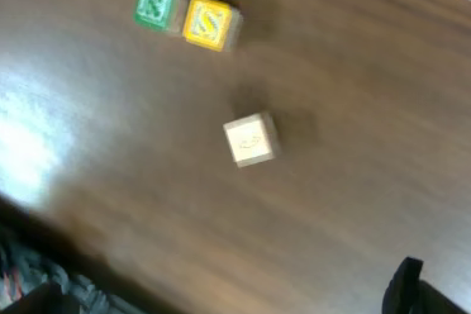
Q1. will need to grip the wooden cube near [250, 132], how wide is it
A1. Approximately 3.5 centimetres.

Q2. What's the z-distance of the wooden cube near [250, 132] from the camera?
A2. Maybe 31.3 centimetres.

